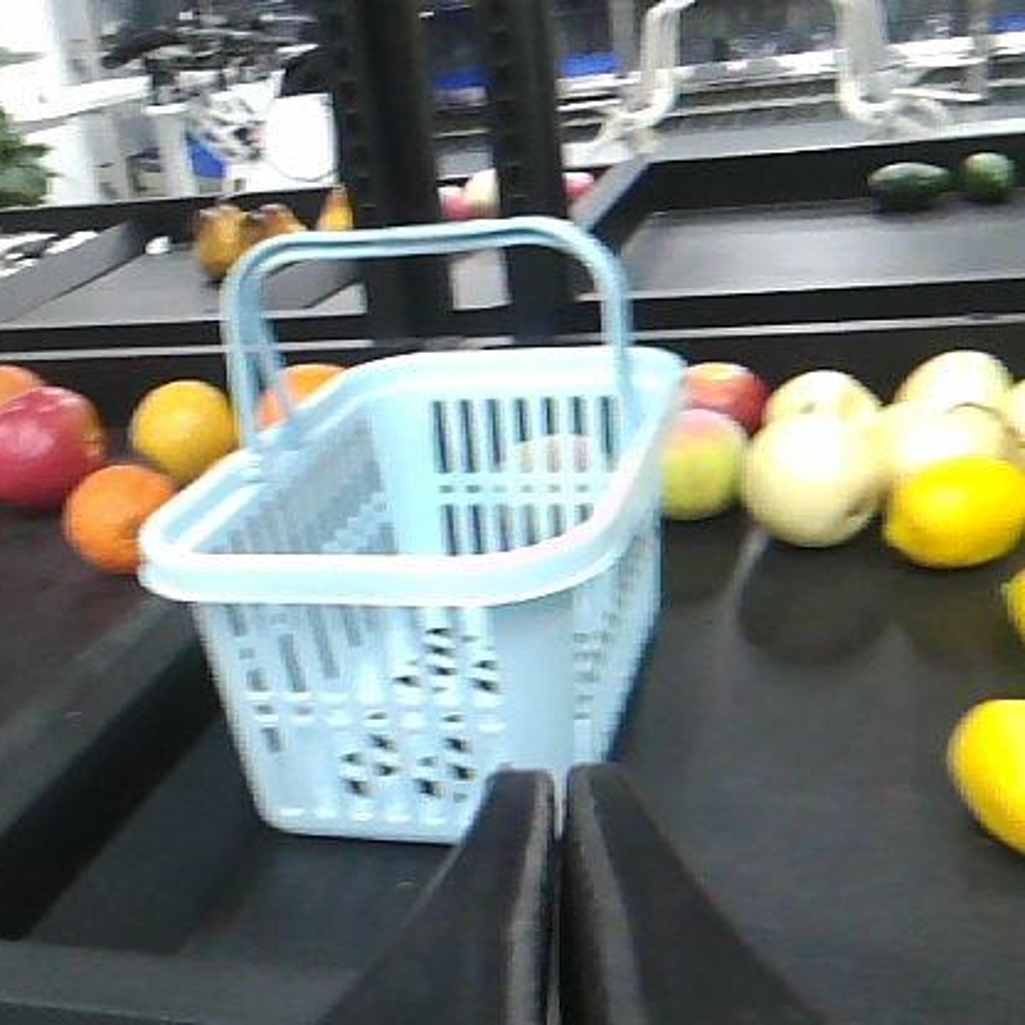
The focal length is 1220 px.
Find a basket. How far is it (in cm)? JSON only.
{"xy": [415, 572], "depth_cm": 44.4}
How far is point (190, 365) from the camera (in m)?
1.126
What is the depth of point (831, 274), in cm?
134.9
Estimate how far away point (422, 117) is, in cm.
104.7
